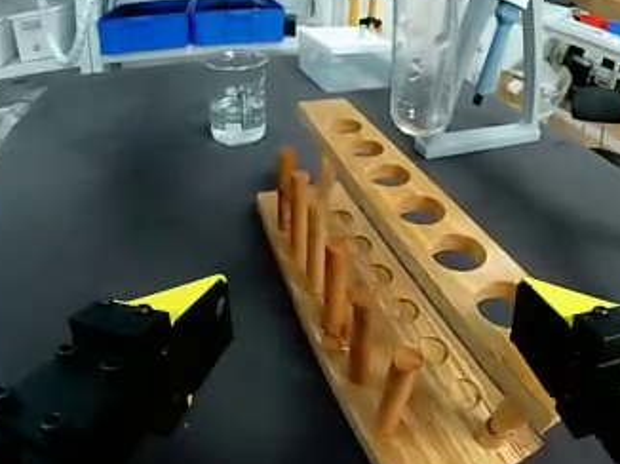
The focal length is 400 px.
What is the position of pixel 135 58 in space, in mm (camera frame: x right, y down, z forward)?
(-790, -703, 1519)

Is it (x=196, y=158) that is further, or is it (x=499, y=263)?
(x=196, y=158)

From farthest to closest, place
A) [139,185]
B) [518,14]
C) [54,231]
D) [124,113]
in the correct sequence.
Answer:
[124,113] > [139,185] > [54,231] > [518,14]

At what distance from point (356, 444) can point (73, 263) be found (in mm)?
218

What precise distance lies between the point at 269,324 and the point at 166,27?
5.355ft

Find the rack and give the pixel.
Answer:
(396, 267)

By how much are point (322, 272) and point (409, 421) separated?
0.09 metres

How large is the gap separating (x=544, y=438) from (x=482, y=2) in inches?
13.34

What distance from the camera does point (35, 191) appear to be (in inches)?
12.57

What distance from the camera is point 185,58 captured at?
1758 mm

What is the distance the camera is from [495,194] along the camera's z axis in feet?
1.07

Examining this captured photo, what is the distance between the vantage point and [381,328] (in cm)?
20.8

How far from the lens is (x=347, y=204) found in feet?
0.97

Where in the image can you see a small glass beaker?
(234, 97)

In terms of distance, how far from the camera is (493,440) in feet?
0.47

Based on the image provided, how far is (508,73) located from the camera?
1.95m

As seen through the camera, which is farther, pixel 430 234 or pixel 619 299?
pixel 619 299

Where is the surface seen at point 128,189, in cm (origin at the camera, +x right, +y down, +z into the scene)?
(-16.2, -3.0, 33.0)

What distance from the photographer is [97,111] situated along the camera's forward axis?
1.522 feet
